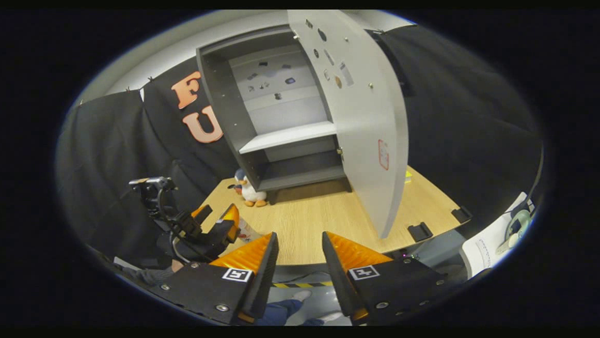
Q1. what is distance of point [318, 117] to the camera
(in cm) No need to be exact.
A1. approximately 86 centimeters

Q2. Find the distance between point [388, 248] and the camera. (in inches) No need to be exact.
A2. approximately 13 inches

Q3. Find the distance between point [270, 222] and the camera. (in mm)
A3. approximately 592 millimeters

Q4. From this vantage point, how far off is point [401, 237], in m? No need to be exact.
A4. approximately 0.35 meters

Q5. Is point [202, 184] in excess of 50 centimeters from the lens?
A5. yes

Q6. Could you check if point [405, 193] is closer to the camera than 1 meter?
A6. yes

